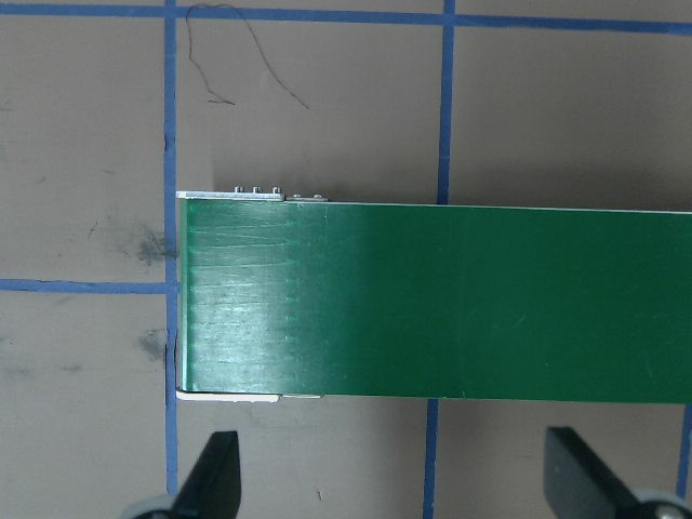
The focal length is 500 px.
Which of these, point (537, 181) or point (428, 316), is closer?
point (428, 316)

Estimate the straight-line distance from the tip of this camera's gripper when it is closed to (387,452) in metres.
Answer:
0.330

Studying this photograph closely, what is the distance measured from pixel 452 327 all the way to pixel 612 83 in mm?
263

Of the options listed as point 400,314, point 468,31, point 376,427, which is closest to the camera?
point 400,314

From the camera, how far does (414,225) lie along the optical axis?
1.252ft

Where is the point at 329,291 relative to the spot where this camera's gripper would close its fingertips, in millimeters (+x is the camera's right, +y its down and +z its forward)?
(-28, -33, 225)

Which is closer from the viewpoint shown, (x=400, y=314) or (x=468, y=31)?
(x=400, y=314)

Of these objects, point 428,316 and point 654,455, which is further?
point 654,455

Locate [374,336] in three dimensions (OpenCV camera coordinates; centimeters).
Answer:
(1.9, 6.1, 38.8)

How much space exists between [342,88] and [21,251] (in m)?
0.322

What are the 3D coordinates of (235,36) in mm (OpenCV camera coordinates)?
(-100, -193, 434)

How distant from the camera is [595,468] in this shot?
120 millimetres

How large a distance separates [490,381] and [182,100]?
35.2cm

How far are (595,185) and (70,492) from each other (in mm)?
560

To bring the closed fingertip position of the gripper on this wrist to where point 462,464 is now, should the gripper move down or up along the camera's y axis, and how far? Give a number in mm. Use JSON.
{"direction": "down", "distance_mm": 134}

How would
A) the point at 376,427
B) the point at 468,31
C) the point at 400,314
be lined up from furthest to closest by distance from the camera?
1. the point at 376,427
2. the point at 468,31
3. the point at 400,314

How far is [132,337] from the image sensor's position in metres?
0.456

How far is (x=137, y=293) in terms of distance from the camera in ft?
1.483

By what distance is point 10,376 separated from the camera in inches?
18.01

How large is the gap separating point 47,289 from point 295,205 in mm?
253

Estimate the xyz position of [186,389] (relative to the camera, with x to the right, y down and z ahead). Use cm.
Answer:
(-12.7, 10.1, 38.6)

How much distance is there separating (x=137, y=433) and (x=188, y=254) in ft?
0.653

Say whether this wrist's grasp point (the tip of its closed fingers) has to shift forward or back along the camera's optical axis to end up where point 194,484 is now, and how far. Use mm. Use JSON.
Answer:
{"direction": "back", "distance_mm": 45}

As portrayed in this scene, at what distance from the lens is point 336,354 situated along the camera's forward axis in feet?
1.275

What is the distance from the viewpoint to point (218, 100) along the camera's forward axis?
1.439 ft

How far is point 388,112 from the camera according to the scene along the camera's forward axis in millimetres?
441

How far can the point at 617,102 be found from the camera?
44.2 cm
